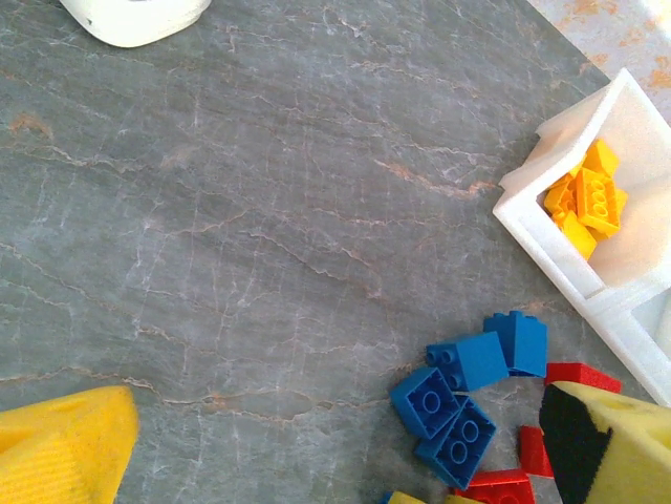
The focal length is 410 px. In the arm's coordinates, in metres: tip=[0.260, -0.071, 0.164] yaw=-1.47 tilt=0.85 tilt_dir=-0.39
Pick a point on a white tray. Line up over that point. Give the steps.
White tray: pixel (587, 294)
Going straight down, the gripper lands at: (206, 386)
Offset right in the image ≈ 0.285 m
Offset up in the image ≈ 0.063 m
Image right, in the arm's axes = (cos(yaw), sin(yaw)) = (cos(-1.47), sin(-1.47)) = (0.101, -0.995)
Image up, in the arm's axes = (-sin(yaw), cos(yaw)) = (0.995, 0.101)
Move = offset right × image right + offset up × image up = 0.285 × (0.101, -0.995) + 0.063 × (0.995, 0.101) = (0.091, -0.277) m
New position = tip + move = (0.260, -0.071) + (0.091, -0.277) = (0.351, -0.348) m
Length of the move = √(0.091² + (-0.277)²) = 0.292 m
Lined up to begin with (within 0.02 m)? 0.292 ≥ 0.02, so no
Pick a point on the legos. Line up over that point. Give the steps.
Legos: pixel (461, 362)
Going straight down, the gripper lands at: (206, 386)
Offset right in the image ≈ 0.153 m
Offset up in the image ≈ 0.012 m
Image right, in the arm's axes = (cos(yaw), sin(yaw)) = (cos(-1.47), sin(-1.47)) = (0.101, -0.995)
Image up, in the arm's axes = (-sin(yaw), cos(yaw)) = (0.995, 0.101)
Move = offset right × image right + offset up × image up = 0.153 × (0.101, -0.995) + 0.012 × (0.995, 0.101) = (0.027, -0.151) m
New position = tip + move = (0.260, -0.071) + (0.027, -0.151) = (0.287, -0.222) m
Length of the move = √(0.027² + (-0.151)²) = 0.153 m
Lined up to begin with (within 0.02 m)? 0.153 ≥ 0.02, so no
